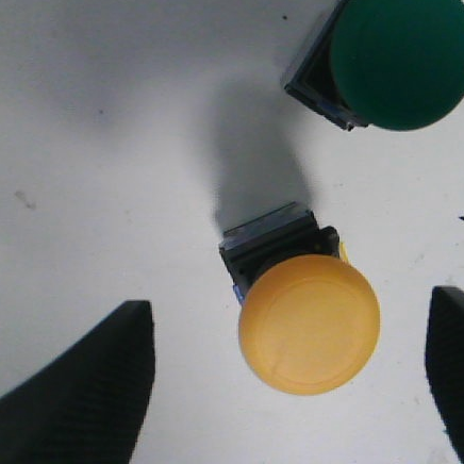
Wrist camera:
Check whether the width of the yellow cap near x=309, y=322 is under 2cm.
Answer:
no
